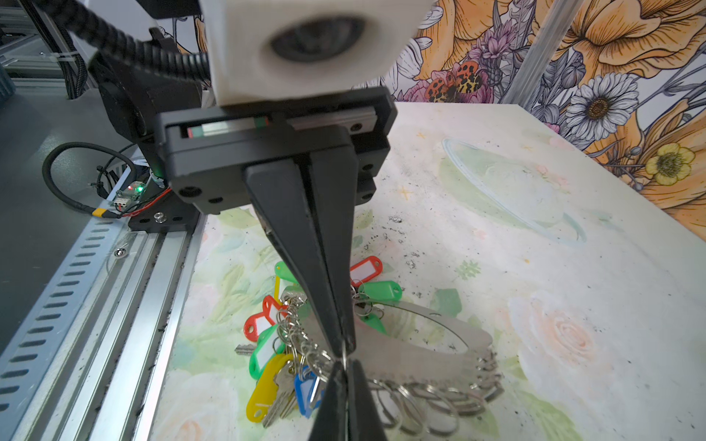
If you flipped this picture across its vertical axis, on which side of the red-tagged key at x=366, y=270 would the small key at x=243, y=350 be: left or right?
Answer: Right.
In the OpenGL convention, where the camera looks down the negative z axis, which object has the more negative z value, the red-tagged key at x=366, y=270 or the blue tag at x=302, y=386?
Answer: The red-tagged key.
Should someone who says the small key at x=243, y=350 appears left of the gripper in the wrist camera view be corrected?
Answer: No.
